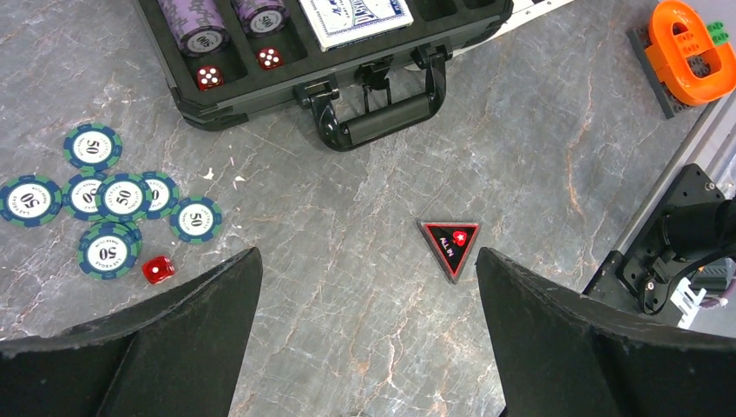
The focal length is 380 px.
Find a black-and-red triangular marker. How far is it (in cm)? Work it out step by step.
Position in the image: (450, 236)
Opposite edges: (448, 278), (449, 222)
Apparent size = sqrt((449 - 448)^2 + (278 - 222)^2) = 56 px
Real size ≈ 5.4 cm
Distance = focal length * real size / apparent size = 380 * 5.4 / 56 = 36.6 cm
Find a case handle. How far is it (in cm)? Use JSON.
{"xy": [345, 135], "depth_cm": 34.0}
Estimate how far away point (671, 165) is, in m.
0.478
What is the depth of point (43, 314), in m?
0.277
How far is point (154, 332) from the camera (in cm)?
7.5
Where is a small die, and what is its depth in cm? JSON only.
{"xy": [207, 73], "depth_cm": 29.0}
